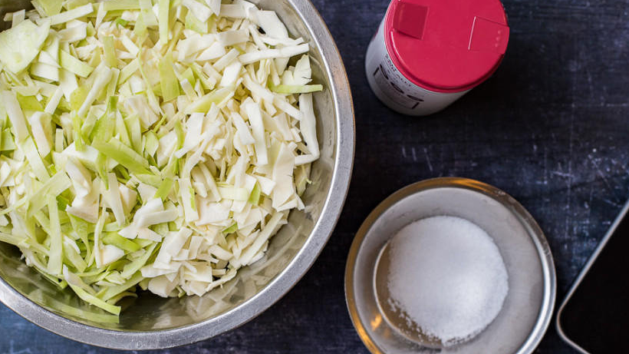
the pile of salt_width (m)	0.07
